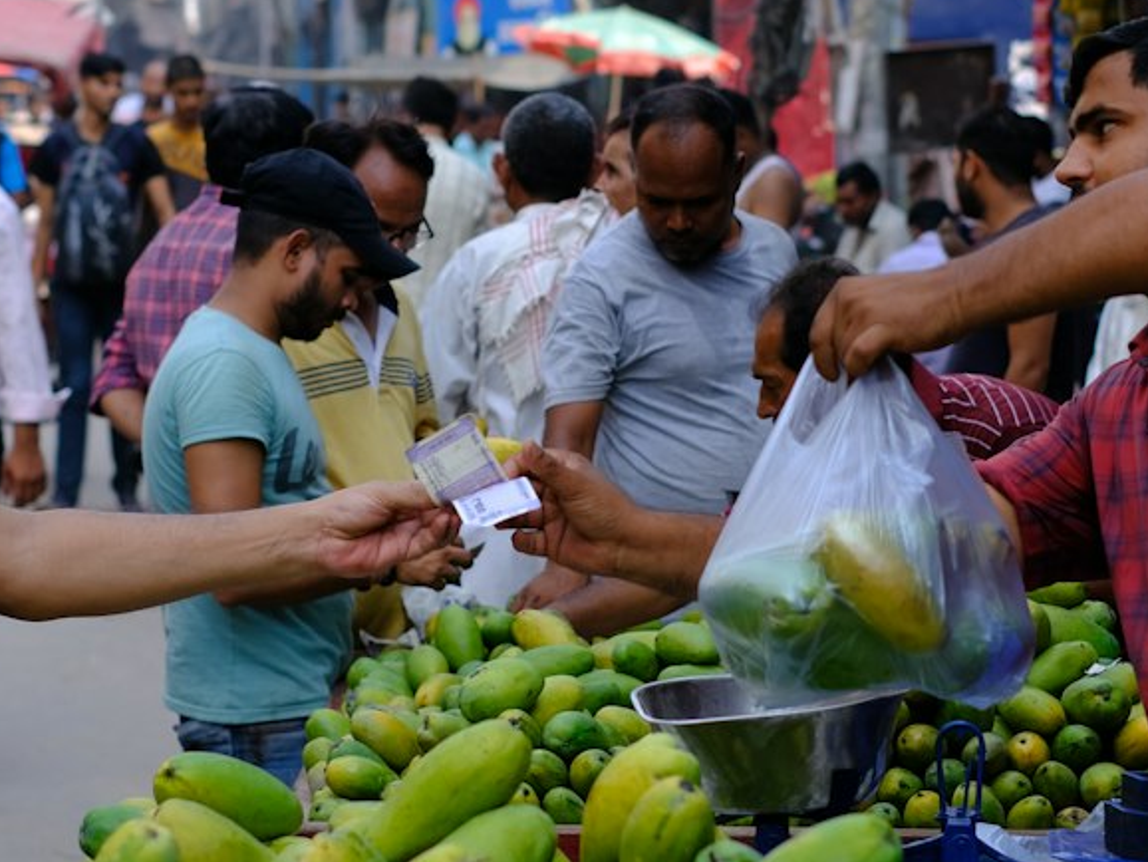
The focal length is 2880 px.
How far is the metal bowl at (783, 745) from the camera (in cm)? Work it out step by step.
Edges: (633, 701), (893, 731)
Actual size ~ 30.6 cm
Size in the image = sqrt((893 - 633)**2 + (731 - 701)**2) = 262 px
Distance = focal length * actual size / size in the image = 2880 * 30.6 / 262 = 336.4 cm
